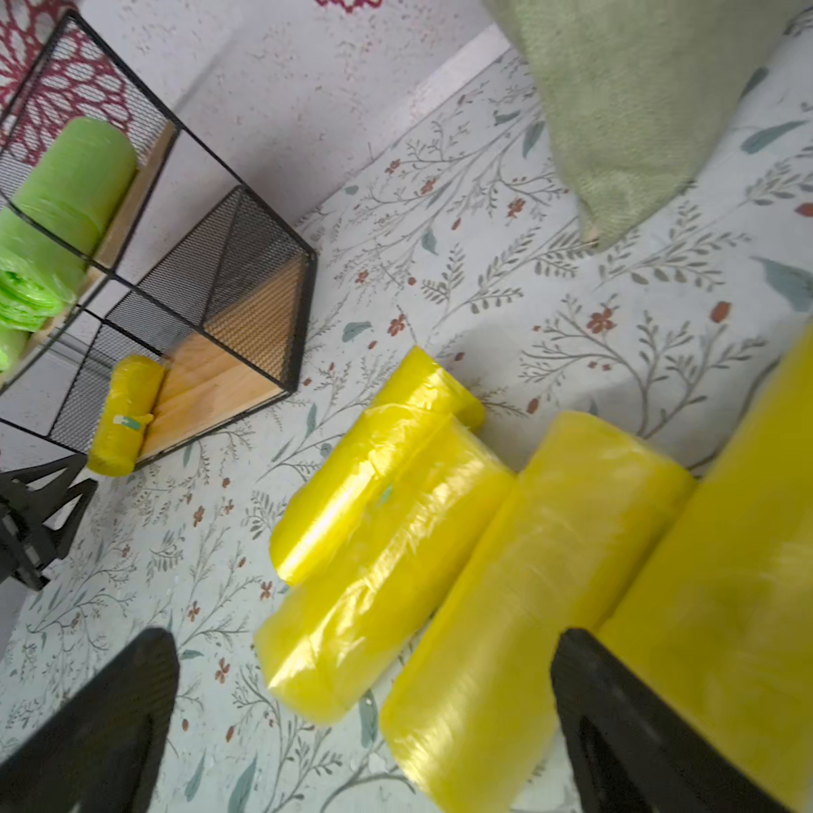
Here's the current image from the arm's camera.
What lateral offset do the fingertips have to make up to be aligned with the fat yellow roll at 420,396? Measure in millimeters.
right: 27 mm

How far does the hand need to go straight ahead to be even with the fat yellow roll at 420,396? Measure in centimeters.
14.3 cm

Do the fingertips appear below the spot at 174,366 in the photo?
yes

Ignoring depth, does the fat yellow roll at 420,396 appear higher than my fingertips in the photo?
yes

